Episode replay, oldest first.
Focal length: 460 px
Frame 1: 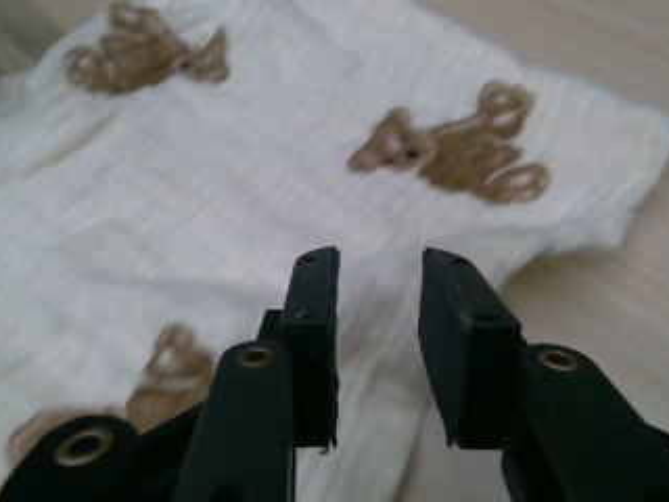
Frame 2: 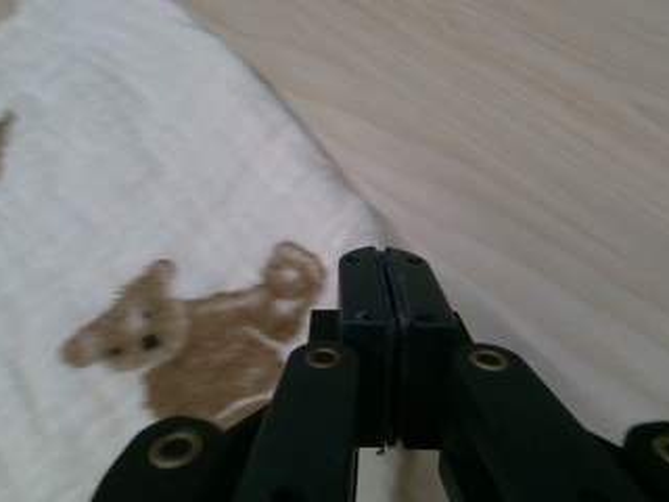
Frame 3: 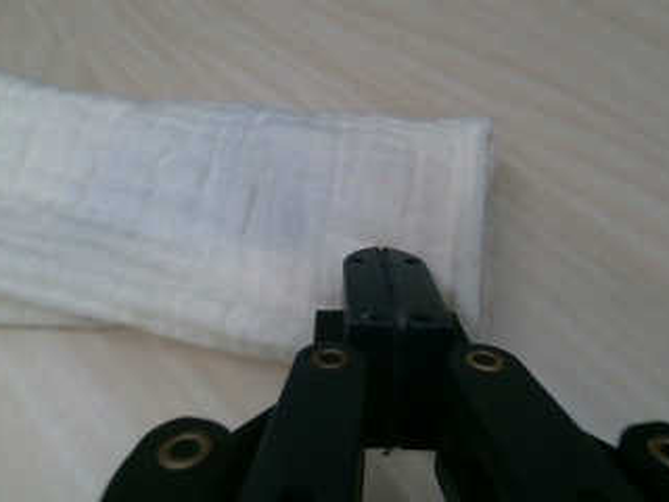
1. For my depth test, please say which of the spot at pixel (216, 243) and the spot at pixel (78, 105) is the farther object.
The spot at pixel (78, 105).
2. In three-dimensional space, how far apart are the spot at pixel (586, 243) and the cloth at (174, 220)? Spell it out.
One hundred eleven millimetres.
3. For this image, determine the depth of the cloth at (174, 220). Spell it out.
One hundred nine millimetres.
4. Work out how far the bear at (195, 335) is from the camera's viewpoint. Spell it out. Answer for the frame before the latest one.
One hundred forty millimetres.
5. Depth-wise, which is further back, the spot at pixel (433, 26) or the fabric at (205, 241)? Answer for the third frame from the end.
The spot at pixel (433, 26).
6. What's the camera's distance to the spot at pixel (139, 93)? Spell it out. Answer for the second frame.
One hundred ninety-three millimetres.
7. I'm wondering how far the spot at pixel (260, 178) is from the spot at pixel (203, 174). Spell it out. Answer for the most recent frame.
Fifteen millimetres.
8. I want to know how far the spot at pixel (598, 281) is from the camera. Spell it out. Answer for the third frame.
One hundred twenty-two millimetres.
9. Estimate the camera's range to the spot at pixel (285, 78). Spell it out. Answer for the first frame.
Two hundred twenty-two millimetres.
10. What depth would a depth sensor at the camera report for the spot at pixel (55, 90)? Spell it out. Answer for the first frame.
Two hundred twenty-nine millimetres.
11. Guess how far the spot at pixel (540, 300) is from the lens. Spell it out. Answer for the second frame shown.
One hundred thirty-two millimetres.
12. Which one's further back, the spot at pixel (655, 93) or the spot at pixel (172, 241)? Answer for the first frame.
The spot at pixel (655, 93).
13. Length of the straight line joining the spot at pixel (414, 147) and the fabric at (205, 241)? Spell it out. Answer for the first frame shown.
Ninety-five millimetres.
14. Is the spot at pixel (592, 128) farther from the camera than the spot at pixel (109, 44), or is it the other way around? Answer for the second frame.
The spot at pixel (109, 44).
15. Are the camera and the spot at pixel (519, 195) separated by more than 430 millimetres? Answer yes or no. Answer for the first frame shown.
No.
